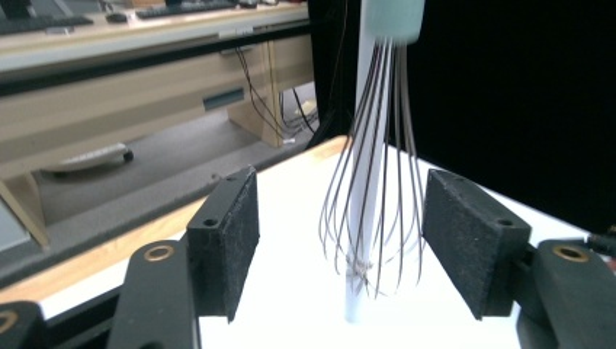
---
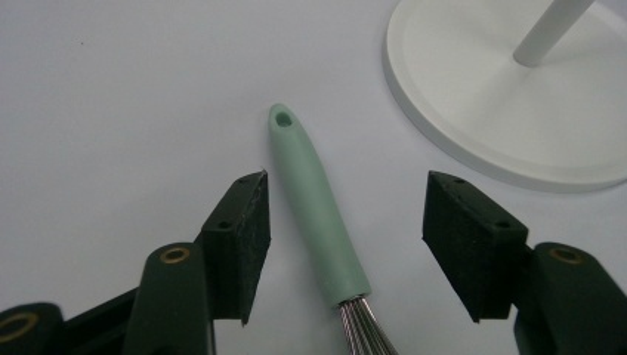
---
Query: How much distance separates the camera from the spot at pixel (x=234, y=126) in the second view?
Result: 0.21 meters, roughly.
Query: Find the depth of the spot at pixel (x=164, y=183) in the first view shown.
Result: Looks like 1.61 meters.
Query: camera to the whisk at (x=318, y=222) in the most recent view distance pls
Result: About 0.16 meters.
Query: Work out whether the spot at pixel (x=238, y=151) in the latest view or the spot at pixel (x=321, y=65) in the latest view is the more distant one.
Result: That's the spot at pixel (x=321, y=65) in the latest view.
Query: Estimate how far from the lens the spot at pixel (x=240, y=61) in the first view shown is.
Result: It's about 1.50 meters away.
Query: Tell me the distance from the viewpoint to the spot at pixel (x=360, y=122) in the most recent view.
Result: That's 0.21 meters.
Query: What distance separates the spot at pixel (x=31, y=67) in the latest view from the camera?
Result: Looks like 0.22 meters.
